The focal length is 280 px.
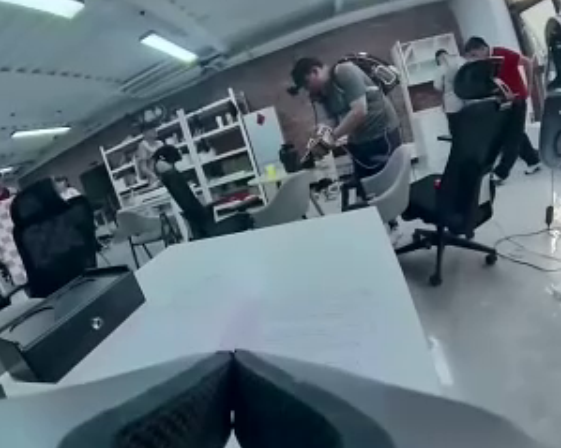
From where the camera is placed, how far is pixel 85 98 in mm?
3768

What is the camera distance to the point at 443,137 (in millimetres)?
1707

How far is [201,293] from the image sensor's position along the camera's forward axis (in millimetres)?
466

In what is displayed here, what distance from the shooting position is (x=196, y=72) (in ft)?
13.15

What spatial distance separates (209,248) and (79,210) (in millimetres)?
687

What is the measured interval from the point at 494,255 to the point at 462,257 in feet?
0.69

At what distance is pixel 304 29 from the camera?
3691 millimetres

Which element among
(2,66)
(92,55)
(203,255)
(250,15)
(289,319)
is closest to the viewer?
(289,319)

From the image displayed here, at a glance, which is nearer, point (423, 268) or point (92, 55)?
point (423, 268)

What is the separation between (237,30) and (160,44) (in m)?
1.53

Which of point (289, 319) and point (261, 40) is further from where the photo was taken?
point (261, 40)

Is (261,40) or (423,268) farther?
(261,40)

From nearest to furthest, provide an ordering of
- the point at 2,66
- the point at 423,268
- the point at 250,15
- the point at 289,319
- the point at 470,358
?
the point at 289,319 → the point at 470,358 → the point at 423,268 → the point at 2,66 → the point at 250,15

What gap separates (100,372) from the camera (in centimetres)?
29.9

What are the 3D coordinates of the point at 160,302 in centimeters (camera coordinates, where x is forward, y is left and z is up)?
(46.4, 21.0, -14.3)

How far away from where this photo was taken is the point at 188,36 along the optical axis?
334.0cm

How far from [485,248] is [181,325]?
1724mm

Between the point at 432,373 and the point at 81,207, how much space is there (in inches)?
47.44

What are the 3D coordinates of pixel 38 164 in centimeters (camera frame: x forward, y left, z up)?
(397.8, 439.1, 110.2)

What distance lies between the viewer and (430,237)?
1654mm

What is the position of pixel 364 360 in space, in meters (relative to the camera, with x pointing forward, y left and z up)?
(0.253, -0.082, -0.128)

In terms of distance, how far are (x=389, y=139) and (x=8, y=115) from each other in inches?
201.09

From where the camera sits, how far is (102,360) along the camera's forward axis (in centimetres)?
32.2
